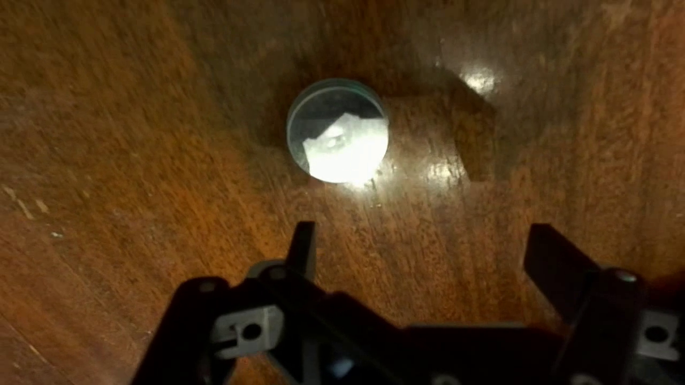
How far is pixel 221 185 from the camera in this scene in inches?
7.19

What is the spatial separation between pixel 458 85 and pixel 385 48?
0.035 m

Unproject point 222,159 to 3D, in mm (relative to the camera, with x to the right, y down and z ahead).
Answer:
(-55, -16, 176)

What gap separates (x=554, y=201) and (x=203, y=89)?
17.1cm

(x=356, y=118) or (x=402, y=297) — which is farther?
(x=402, y=297)

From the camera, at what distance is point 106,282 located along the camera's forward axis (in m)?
0.208

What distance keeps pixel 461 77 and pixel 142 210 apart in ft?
0.518

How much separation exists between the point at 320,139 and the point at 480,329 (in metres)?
0.093

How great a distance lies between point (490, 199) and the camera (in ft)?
0.631

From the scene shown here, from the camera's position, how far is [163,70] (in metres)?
0.157

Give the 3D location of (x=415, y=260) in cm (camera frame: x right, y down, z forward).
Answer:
(3.7, 3.5, 20.9)

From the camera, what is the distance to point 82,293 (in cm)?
21.1

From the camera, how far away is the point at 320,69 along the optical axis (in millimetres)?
159

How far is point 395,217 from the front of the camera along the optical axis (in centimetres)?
19.5

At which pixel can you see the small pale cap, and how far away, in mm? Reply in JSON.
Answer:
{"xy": [338, 134], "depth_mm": 155}

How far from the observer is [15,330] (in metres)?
0.223
